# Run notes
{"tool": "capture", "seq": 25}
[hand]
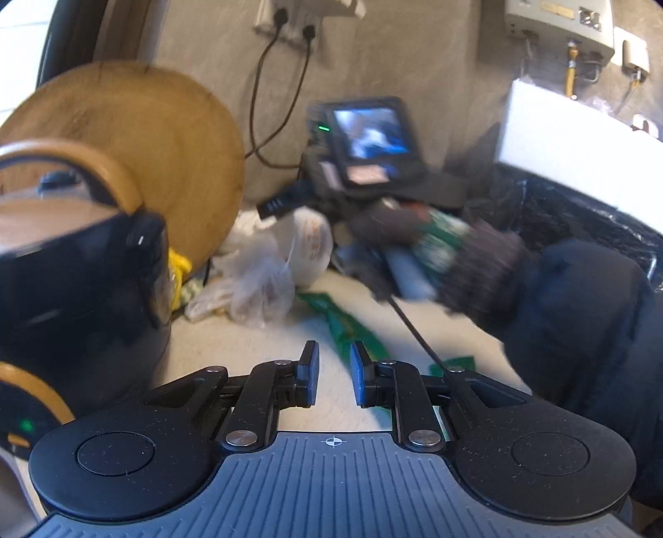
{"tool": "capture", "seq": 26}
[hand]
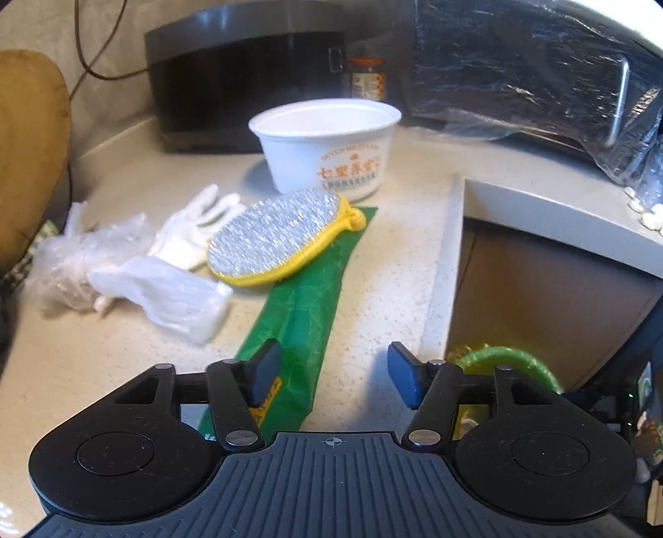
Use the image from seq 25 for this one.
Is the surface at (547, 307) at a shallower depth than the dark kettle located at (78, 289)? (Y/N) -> N
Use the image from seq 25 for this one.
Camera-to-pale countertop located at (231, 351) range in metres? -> Around 0.317 m
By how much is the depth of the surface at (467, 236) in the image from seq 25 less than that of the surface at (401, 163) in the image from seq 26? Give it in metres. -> 0.137 m
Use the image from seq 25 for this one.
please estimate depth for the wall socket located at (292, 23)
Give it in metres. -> Around 0.489 m
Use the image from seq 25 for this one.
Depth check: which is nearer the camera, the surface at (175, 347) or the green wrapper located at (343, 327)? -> The surface at (175, 347)
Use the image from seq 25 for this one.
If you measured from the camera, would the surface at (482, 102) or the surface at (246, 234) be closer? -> The surface at (246, 234)
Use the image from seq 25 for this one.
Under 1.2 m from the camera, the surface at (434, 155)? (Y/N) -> Y
